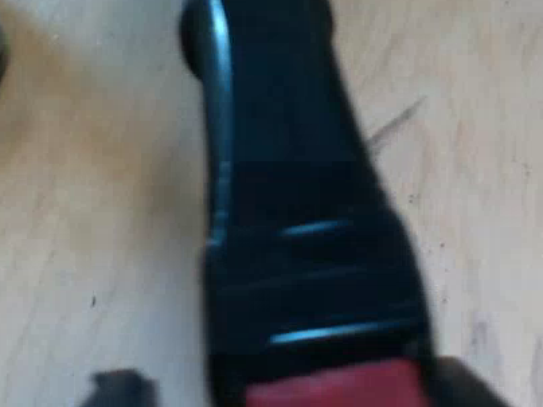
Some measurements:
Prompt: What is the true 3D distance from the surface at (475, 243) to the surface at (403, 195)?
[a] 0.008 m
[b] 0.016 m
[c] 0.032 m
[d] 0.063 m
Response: c

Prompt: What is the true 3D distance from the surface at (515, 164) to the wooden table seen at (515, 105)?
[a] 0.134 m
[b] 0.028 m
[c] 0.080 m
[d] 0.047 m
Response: b

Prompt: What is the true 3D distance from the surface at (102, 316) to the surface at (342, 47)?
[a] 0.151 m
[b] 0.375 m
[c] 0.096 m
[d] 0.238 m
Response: a

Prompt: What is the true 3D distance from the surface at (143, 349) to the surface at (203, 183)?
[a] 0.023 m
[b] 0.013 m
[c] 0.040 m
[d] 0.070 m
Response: d

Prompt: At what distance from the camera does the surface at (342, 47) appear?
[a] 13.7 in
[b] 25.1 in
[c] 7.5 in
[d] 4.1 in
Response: a

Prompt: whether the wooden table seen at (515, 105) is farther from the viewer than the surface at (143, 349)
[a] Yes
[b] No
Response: a

